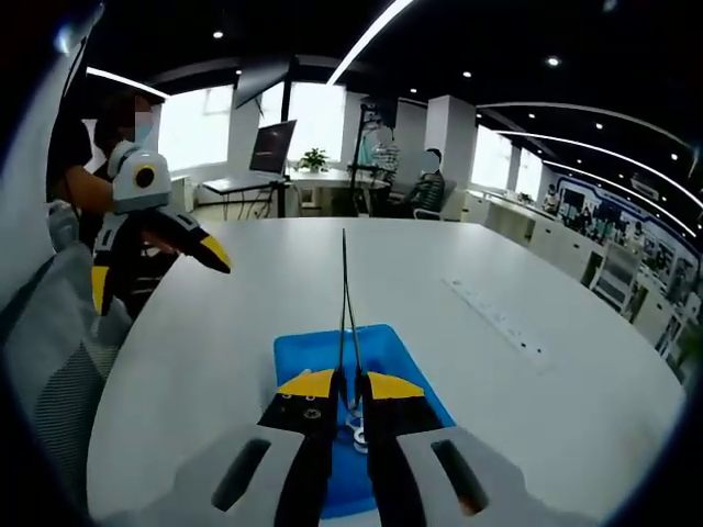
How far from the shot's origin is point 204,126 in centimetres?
312.7

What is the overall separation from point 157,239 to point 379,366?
0.994 ft

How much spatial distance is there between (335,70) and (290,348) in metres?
4.15

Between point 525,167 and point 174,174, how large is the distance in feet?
26.94

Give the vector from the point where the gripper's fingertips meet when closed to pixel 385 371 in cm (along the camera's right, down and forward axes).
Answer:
(3.2, 5.2, 11.0)

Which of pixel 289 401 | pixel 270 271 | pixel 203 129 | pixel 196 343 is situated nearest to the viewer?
pixel 289 401

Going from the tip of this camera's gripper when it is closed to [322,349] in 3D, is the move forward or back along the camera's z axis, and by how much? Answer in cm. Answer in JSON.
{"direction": "forward", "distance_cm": 9.8}

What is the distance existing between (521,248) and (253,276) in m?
0.95

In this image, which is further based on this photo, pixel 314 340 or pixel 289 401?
pixel 314 340

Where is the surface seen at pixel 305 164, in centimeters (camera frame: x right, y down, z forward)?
(-65.9, -147.9, 301.9)

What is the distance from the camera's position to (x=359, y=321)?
0.32m

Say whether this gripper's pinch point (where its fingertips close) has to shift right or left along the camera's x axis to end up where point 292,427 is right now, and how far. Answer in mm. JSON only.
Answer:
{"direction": "left", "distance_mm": 23}

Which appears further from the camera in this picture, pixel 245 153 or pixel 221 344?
pixel 245 153

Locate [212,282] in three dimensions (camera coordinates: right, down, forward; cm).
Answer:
(-25.4, 2.6, 36.7)

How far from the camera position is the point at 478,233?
0.86m

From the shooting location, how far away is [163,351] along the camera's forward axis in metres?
0.21

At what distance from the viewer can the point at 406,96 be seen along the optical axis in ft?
12.16

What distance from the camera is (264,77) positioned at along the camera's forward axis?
0.62 meters

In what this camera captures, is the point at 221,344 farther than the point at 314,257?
No

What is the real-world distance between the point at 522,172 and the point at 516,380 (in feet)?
21.89

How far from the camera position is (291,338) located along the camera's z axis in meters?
0.21

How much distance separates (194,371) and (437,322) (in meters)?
0.34

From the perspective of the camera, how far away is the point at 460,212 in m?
3.62

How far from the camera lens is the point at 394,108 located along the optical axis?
1.49 meters

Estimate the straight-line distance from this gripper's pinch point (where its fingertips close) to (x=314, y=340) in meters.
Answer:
0.10

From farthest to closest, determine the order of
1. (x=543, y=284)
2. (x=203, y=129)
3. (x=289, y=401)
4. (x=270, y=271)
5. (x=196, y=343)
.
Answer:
(x=203, y=129)
(x=543, y=284)
(x=270, y=271)
(x=196, y=343)
(x=289, y=401)

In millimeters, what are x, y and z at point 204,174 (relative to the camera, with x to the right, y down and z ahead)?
(-2826, -1808, 3531)
